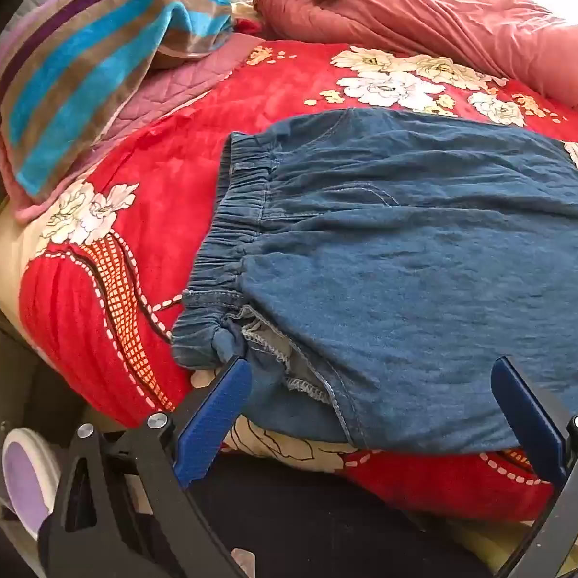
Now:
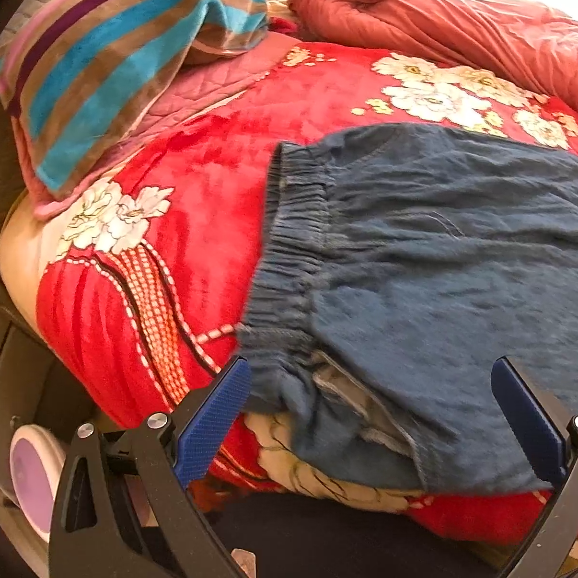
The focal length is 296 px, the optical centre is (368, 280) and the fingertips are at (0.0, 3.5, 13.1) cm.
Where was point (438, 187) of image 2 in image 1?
[374, 162]
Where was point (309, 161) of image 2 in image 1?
[256, 149]
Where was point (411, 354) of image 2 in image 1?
[333, 307]
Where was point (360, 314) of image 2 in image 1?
[288, 274]
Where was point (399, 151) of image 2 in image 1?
[343, 134]
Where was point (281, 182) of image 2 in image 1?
[230, 169]
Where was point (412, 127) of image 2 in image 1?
[356, 111]
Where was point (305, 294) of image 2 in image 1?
[240, 259]
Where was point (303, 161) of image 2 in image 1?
[250, 149]
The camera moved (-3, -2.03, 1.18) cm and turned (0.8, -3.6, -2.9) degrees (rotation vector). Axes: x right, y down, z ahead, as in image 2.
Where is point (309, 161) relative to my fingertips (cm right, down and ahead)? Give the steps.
In image 1: (256, 149)
Lens distortion: too large to triangulate
Depth: about 22.3 cm
Right of the camera: about -4.8 cm
Down from the camera: about -9.6 cm
Offset = (right, down, depth) - fingertips = (-4.8, -9.6, 22.3) - (0.0, 3.5, 13.1) = (-4.8, -13.1, 9.2) cm
Is that point where the fingertips would close? no
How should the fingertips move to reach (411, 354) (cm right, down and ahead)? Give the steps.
In image 1: (333, 307)
Lens distortion: small
Corrected for the turn = (333, 307) rotated by (-0.8, 3.6, 2.9) degrees = (350, 310)
Parallax in x = 350 - 411 = -61 px
Pixels from centre = 350 - 368 = -18 px
Depth = (focal length * move right - pixels from centre * move ahead) / parallax = (296 * (-3) - (-18) * 1.18) / (-61) = (-888 - (-21.24)) / (-61) = -866.76 / (-61) = 14.2 cm
Right of the camera: about 2.1 cm
Down from the camera: about 3.7 cm
Offset = (right, down, depth) - fingertips = (2.1, 3.7, 14.2) - (0.0, 3.5, 13.1) = (2.1, 0.2, 1.1) cm
Is that point where the fingertips would close? maybe
